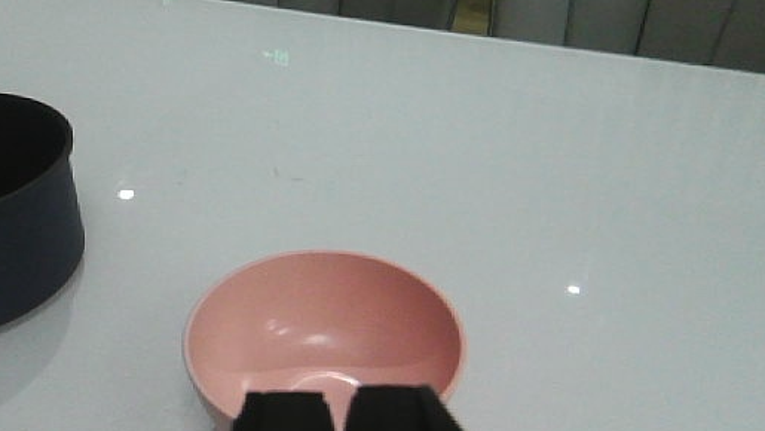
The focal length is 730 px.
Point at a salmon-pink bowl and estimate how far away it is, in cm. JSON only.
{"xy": [326, 327], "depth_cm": 40.8}
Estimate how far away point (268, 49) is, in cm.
80.6
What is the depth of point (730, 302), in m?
0.462
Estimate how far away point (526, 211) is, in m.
0.545
